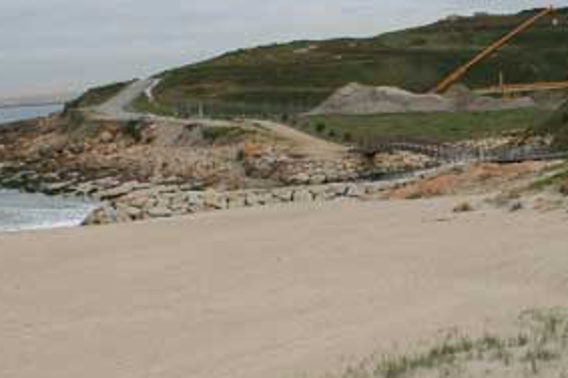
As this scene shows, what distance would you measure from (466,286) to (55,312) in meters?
8.27

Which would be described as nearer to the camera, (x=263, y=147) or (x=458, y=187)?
(x=458, y=187)

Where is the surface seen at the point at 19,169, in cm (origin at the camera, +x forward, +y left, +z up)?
(7256, 1738, 125)

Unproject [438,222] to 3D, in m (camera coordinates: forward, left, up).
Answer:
(30.03, -4.35, -0.93)

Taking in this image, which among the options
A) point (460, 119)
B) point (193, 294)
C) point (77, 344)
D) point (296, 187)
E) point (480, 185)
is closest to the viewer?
point (77, 344)

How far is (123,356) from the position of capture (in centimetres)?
1742

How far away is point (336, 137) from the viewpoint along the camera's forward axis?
6622cm

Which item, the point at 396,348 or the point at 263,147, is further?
the point at 263,147

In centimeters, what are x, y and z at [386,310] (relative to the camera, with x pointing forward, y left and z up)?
(1895, -182, -215)

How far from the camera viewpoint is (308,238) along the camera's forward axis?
3022 centimetres

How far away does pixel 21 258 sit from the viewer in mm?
30733

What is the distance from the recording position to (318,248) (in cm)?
2785

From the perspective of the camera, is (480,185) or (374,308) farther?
(480,185)

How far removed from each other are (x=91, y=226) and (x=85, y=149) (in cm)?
3757

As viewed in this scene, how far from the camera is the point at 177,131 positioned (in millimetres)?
76667

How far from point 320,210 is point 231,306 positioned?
1715 centimetres

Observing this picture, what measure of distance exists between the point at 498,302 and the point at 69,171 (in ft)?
172

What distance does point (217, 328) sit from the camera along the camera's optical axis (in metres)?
18.9

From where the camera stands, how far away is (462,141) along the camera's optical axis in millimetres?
59687

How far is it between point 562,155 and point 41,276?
24.9 m

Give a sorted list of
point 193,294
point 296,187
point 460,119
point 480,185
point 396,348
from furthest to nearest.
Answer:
point 460,119 > point 296,187 > point 480,185 > point 193,294 > point 396,348

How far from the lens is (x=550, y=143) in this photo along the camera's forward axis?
49979 mm

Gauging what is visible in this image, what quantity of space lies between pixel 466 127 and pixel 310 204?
2991 cm
